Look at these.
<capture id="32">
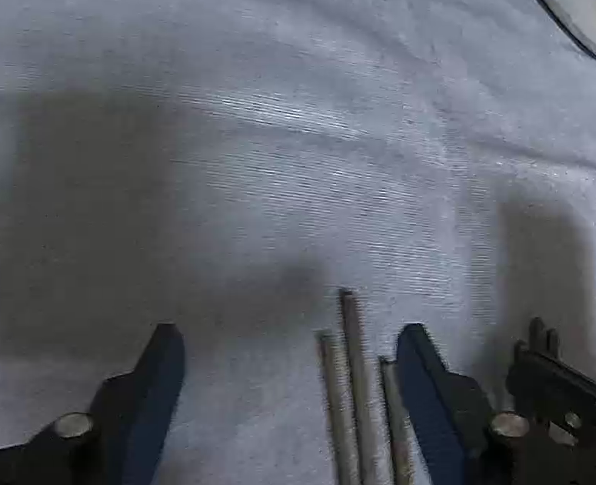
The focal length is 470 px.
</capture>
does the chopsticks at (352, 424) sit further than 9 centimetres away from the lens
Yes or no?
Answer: yes
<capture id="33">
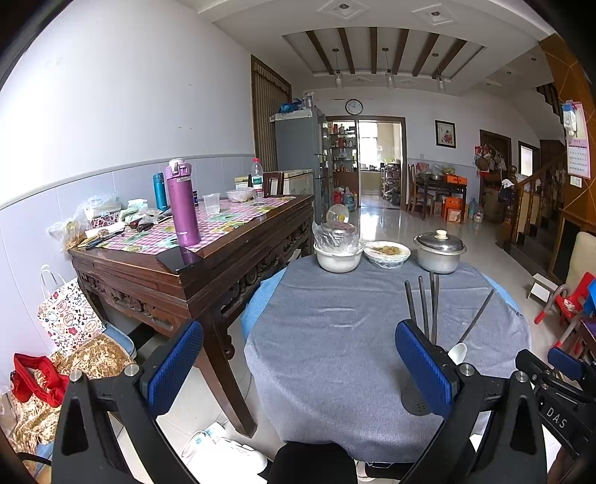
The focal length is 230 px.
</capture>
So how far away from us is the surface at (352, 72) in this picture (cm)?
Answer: 301.5
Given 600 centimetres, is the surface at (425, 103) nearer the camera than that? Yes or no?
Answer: yes
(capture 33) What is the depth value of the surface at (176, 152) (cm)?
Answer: 140.6
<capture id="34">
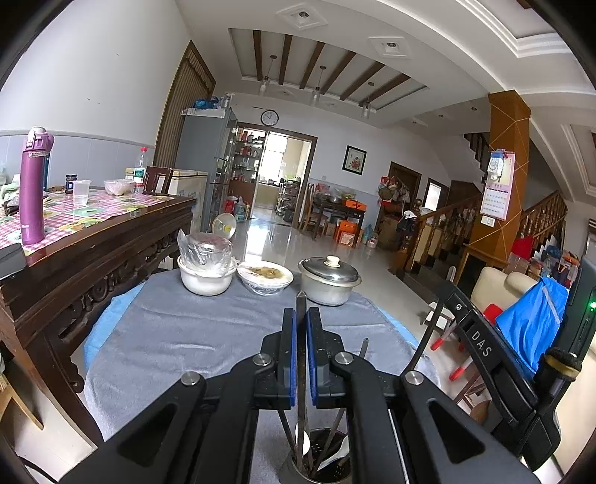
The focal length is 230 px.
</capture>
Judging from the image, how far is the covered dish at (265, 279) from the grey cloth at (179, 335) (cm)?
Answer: 37.3
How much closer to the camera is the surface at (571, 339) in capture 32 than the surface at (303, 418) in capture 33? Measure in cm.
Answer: 9.8
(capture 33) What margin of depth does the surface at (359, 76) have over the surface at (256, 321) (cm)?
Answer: 263.3
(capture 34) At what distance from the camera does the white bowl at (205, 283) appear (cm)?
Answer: 58.3
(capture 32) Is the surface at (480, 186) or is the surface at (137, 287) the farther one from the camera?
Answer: surface at (480, 186)
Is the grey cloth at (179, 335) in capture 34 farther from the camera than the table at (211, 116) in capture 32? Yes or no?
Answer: yes
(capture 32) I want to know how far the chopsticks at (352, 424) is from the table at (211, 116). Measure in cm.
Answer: 13.2
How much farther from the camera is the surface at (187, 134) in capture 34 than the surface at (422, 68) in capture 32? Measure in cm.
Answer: 227.3
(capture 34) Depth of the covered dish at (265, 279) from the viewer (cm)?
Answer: 75.7
